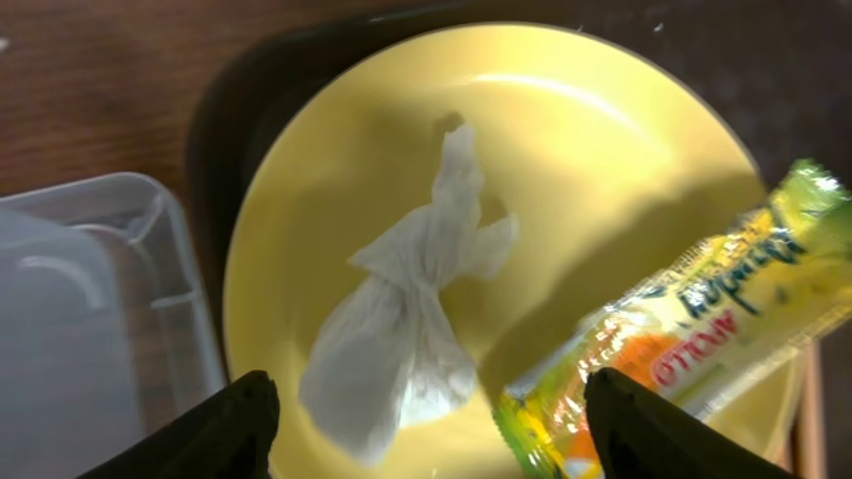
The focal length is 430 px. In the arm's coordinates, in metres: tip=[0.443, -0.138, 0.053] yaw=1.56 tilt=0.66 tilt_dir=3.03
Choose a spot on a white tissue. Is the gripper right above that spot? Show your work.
White tissue: at (389, 378)
Spot straight below the gripper: (415, 372)
Error right in the picture ≈ -0.009 m
Error up in the picture ≈ -0.001 m
Picture right, in the arm's axes = (cos(yaw), sin(yaw)) = (cos(1.56), sin(1.56)) = (0.011, 1.000)
Picture up, in the arm's axes = (-sin(yaw), cos(yaw)) = (-1.000, 0.011)
Move = error right * picture right + error up * picture up = -0.009 * (0.011, 1.000) + (-0.001) * (-1.000, 0.011) = (0.001, -0.009) m
Target = tip + move = (0.443, -0.138) + (0.001, -0.009) = (0.444, -0.147) m
Distance to move = sqrt(0.001^2 + (-0.009)^2) = 0.009 m
Lined up (within 0.02 m)? 0.009 < 0.02, so yes
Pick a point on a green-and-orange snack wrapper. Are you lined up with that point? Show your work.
Green-and-orange snack wrapper: at (714, 319)
Spot straight below the gripper: (415, 372)
Error right in the picture ≈ 0.096 m
Error up in the picture ≈ 0.017 m
Picture right, in the arm's axes = (cos(yaw), sin(yaw)) = (cos(1.56), sin(1.56)) = (0.011, 1.000)
Picture up, in the arm's axes = (-sin(yaw), cos(yaw)) = (-1.000, 0.011)
Move = error right * picture right + error up * picture up = 0.096 * (0.011, 1.000) + 0.017 * (-1.000, 0.011) = (-0.016, 0.096) m
Target = tip + move = (0.443, -0.138) + (-0.016, 0.096) = (0.427, -0.042) m
Distance to move = sqrt((-0.016)^2 + 0.096^2) = 0.097 m
Lined up (within 0.02 m)? 0.097 >= 0.02, so no
